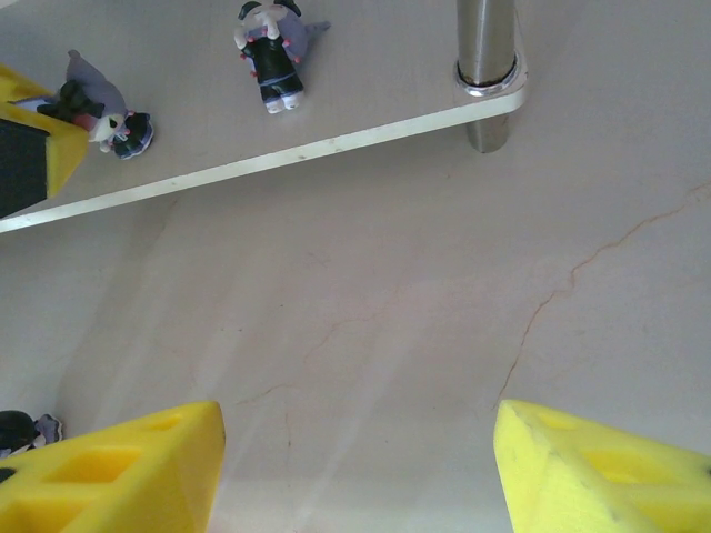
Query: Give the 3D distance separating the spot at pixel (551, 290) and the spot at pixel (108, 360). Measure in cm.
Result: approx. 30.9 centimeters
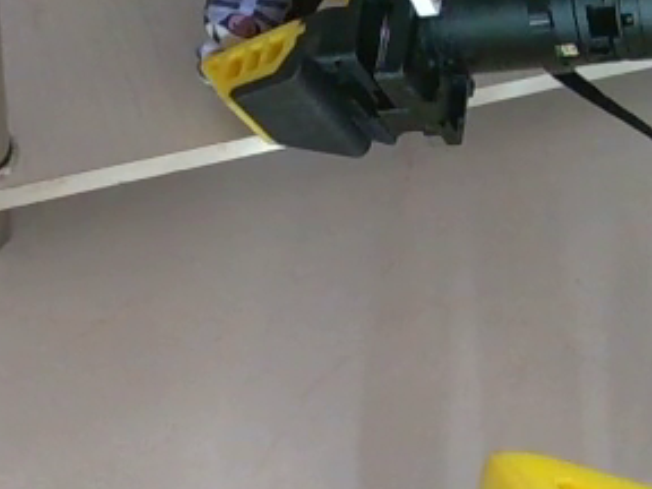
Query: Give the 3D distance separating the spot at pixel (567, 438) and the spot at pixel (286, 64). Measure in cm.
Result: approx. 22.2 centimeters
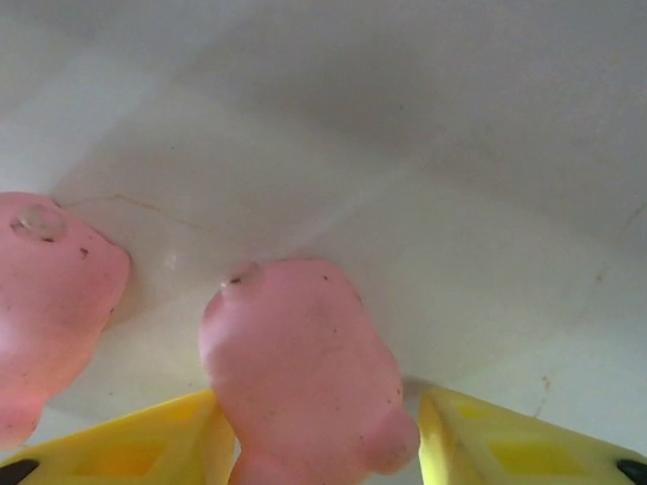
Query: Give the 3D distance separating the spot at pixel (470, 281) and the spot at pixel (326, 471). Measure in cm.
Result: approx. 4.4 centimeters
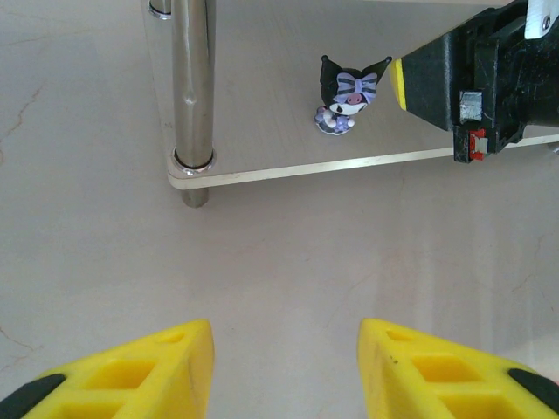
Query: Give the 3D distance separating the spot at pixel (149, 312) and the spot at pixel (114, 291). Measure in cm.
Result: approx. 3.2 centimeters
